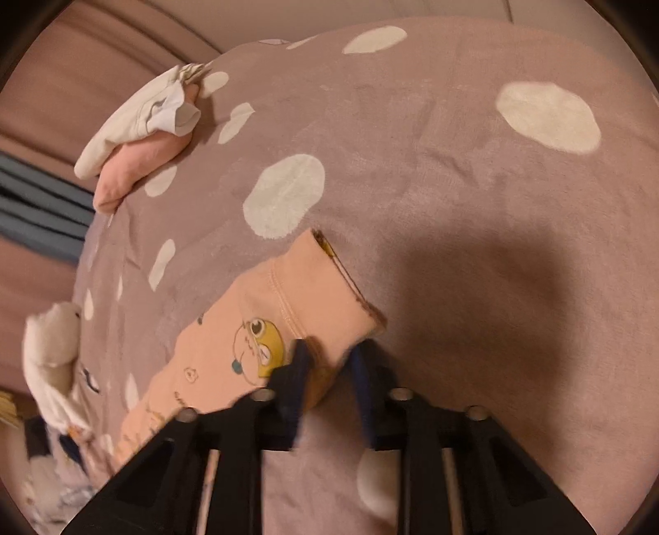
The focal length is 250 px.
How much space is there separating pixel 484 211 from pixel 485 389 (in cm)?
8.0

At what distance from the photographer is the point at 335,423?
110 millimetres

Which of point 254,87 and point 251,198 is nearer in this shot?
point 251,198

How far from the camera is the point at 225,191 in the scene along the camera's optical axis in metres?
0.214

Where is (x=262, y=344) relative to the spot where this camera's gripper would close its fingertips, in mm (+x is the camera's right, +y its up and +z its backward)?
(-38, 2, -7)

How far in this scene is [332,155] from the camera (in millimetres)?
156

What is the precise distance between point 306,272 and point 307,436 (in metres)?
0.089

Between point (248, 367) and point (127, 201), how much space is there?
15.97 inches

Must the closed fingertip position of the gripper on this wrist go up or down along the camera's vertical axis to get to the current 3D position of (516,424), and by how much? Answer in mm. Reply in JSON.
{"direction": "down", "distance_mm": 22}

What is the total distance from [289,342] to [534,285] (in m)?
0.122

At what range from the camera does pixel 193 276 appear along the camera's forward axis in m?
0.206

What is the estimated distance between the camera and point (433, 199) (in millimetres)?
115

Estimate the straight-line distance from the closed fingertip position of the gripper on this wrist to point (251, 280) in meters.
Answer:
0.071

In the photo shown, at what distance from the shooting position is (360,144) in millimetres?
146

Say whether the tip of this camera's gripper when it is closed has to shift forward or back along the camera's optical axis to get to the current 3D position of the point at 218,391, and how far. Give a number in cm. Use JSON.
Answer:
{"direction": "forward", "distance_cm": 2.6}

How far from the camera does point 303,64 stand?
222mm

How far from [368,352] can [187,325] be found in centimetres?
16.5

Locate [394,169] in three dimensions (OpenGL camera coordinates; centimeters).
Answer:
(3.7, 6.4, -13.0)

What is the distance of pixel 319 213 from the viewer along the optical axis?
0.484 ft

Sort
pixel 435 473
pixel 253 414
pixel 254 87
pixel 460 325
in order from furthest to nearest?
pixel 254 87
pixel 460 325
pixel 253 414
pixel 435 473

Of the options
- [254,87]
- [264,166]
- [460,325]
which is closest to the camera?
[460,325]

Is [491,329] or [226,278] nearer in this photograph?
[491,329]

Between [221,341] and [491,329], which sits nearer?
[491,329]

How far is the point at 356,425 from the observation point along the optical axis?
0.105 metres

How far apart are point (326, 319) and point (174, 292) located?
0.181m

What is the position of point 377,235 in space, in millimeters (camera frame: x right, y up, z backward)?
(25, 24, -125)

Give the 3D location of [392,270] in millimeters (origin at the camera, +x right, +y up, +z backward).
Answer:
(30, 6, -117)
